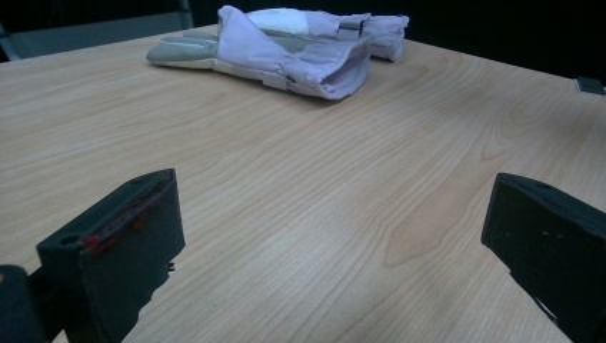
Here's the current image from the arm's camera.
The depth of point (309, 293) is fourteen centimetres.
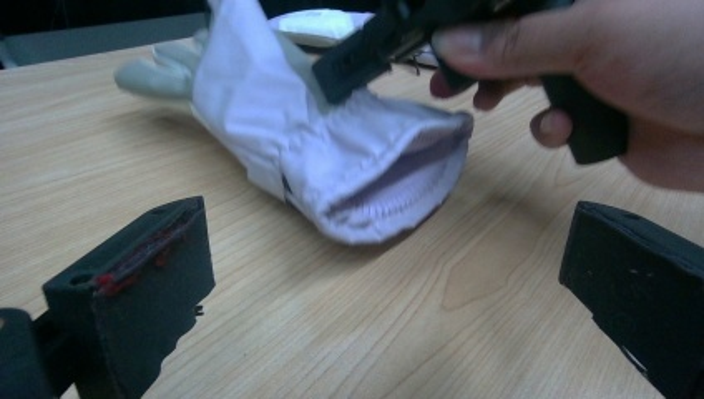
The depth of point (381, 351) is fourteen centimetres.
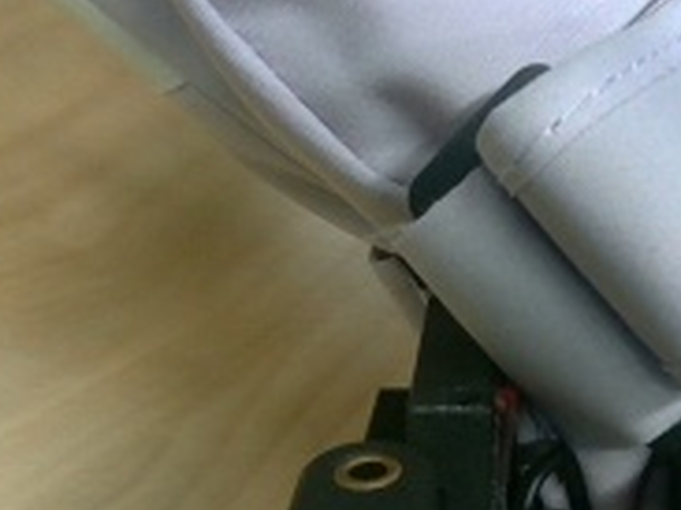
The depth of point (161, 485) is eighteen centimetres.
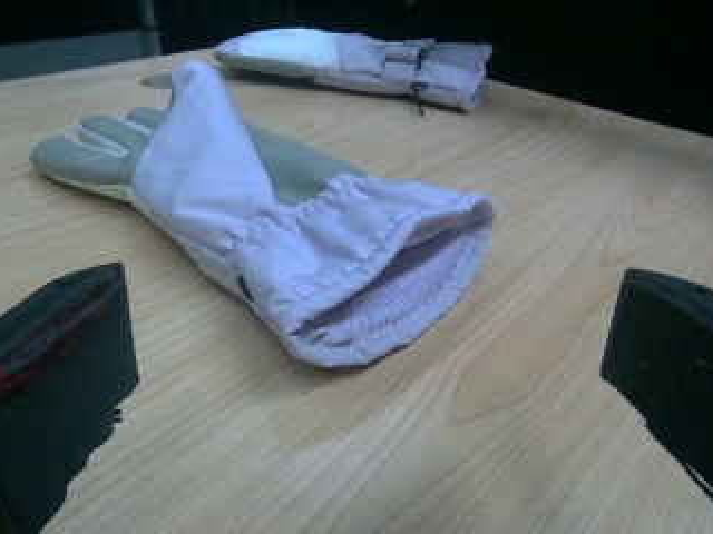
The depth of point (587, 283) is twenty-three centimetres.
